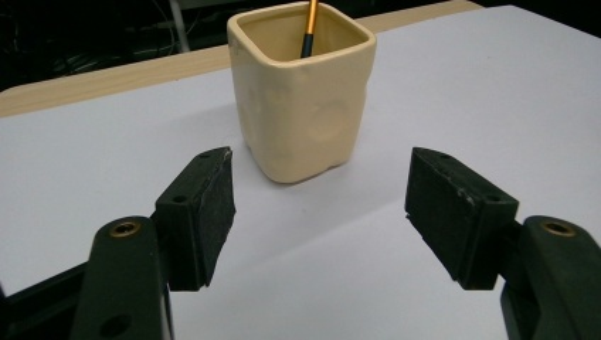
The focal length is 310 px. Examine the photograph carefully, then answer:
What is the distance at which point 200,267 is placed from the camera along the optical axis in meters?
0.078

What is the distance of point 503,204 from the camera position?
0.234 feet

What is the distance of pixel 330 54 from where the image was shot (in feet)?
0.590

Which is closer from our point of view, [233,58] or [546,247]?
[546,247]

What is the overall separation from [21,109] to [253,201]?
31.5 cm

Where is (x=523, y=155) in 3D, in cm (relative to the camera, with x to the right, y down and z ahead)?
(21.2, -1.4, 29.0)

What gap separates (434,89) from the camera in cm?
35.9

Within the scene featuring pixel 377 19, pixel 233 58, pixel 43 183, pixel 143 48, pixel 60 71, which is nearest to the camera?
pixel 233 58

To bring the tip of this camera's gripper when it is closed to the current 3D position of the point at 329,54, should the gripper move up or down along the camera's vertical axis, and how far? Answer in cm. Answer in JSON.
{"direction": "up", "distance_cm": 7.0}

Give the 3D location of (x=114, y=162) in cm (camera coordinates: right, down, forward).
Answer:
(-16.4, -0.7, 26.9)

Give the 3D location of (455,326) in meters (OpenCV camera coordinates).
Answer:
(0.094, 0.095, 0.186)

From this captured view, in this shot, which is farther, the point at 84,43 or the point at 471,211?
the point at 84,43

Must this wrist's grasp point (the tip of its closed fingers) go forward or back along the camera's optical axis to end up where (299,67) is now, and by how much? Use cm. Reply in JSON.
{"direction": "forward", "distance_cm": 6.1}

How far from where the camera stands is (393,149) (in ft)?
0.950

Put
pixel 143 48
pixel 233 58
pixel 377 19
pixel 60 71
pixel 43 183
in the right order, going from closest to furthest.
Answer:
1. pixel 233 58
2. pixel 43 183
3. pixel 377 19
4. pixel 60 71
5. pixel 143 48

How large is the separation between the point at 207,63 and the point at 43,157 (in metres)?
0.230

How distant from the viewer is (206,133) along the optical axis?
297mm

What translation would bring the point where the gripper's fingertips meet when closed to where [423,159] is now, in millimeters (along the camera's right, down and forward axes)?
(28, -5, -16)

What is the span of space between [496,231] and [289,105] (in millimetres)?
139

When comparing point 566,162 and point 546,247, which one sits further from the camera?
point 566,162

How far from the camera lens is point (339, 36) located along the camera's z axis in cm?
22.8

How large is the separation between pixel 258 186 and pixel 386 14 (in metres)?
0.459

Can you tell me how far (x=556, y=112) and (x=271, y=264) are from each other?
0.351m

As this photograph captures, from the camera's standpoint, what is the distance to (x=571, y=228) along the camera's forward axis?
0.222 ft

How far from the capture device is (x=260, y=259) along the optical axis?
211mm

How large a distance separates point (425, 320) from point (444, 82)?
0.286 meters

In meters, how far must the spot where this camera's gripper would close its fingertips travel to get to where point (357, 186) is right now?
0.152
